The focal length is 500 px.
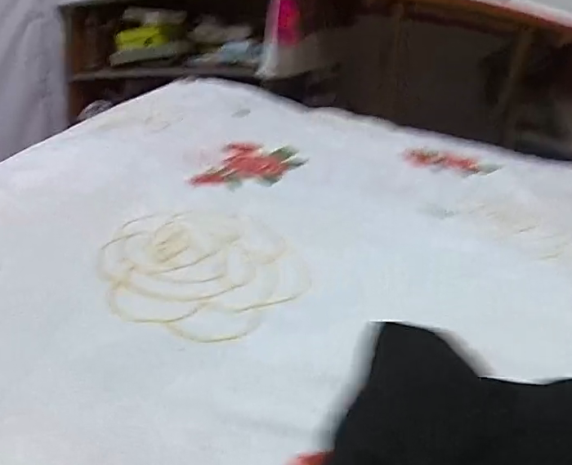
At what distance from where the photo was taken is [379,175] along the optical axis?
66.8 cm

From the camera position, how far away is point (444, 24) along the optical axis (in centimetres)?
150.4

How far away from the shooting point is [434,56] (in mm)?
1550

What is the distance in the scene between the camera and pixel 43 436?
0.820 feet

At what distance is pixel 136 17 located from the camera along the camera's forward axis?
4.723 feet

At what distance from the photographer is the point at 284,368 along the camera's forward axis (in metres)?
0.321

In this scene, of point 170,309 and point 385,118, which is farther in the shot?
point 385,118

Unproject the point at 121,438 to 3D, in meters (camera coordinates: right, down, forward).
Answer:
(-0.097, 0.109, 0.258)

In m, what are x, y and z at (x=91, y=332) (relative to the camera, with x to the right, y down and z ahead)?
(-0.139, 0.063, 0.335)

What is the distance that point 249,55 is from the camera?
1.404 metres

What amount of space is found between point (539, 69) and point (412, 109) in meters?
0.415

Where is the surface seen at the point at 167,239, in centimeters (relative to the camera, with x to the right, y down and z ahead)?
(-11.0, 0.2, 46.1)

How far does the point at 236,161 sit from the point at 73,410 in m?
0.450

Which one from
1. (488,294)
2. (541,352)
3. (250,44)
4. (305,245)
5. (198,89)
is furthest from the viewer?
(250,44)

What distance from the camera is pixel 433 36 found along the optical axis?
60.34 inches

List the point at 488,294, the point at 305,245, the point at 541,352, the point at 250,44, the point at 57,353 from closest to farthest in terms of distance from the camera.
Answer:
the point at 57,353, the point at 541,352, the point at 488,294, the point at 305,245, the point at 250,44

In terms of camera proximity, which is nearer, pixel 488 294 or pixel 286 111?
pixel 488 294

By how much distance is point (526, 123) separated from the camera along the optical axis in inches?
52.52

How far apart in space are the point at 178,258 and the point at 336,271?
0.138 metres

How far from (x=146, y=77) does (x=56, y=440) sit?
4.713 feet

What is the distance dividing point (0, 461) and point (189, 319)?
6.68 inches

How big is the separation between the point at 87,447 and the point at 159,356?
8.6cm
